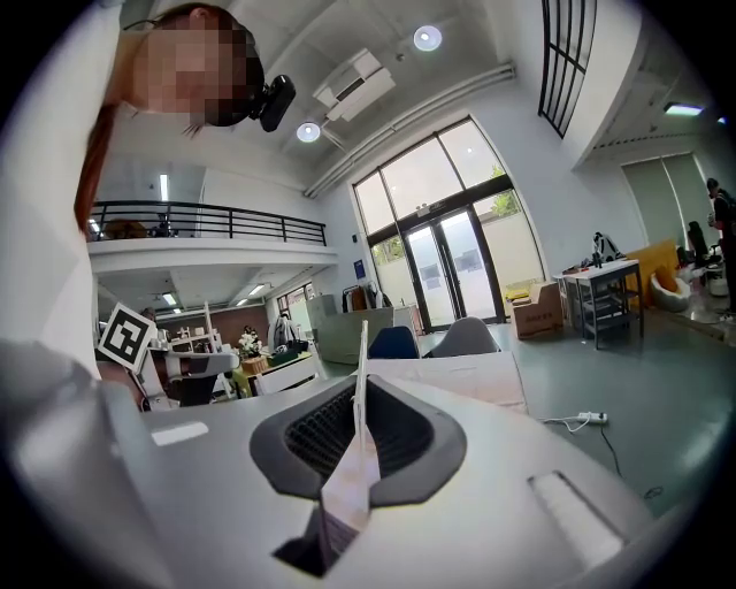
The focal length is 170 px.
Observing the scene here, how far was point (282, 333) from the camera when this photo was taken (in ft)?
5.333

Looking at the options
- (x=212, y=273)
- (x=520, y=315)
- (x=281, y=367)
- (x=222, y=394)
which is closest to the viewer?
(x=281, y=367)

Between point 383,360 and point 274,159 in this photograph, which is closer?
point 383,360

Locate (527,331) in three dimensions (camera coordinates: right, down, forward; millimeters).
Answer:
(2283, 576, 1940)

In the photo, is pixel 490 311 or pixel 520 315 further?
pixel 490 311

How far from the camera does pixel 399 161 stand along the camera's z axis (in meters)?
3.806

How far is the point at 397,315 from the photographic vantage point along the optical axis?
11.895 feet

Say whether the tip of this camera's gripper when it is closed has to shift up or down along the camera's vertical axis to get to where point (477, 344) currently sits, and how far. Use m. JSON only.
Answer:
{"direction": "down", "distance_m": 0.304}

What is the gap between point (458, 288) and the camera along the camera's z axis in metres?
3.404

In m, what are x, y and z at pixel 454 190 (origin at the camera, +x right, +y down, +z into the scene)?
(1.851, -2.153, 3.168)

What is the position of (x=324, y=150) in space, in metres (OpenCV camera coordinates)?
(-1.282, -4.247, 4.296)

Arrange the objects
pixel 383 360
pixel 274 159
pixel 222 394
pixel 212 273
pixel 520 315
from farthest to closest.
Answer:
pixel 274 159 > pixel 212 273 > pixel 222 394 > pixel 520 315 > pixel 383 360

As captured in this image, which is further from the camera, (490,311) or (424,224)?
(424,224)

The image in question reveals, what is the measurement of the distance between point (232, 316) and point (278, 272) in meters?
3.381

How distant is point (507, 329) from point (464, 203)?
257.9 cm

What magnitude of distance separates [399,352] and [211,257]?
3427mm

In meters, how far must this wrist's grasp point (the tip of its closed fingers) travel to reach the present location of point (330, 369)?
3.726

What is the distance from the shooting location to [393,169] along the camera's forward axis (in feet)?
12.892

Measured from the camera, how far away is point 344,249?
184.48 inches

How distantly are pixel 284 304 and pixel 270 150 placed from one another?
17.739 ft

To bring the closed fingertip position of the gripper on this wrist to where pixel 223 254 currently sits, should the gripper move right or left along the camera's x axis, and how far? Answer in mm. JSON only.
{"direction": "left", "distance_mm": 2647}

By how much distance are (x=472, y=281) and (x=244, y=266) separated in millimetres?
4625

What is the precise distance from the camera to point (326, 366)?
3666mm

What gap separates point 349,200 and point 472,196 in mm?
3079

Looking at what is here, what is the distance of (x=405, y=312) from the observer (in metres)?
3.537

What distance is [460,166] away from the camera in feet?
9.796

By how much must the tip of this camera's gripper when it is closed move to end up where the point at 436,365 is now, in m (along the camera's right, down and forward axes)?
(0.301, 0.262, 0.576)
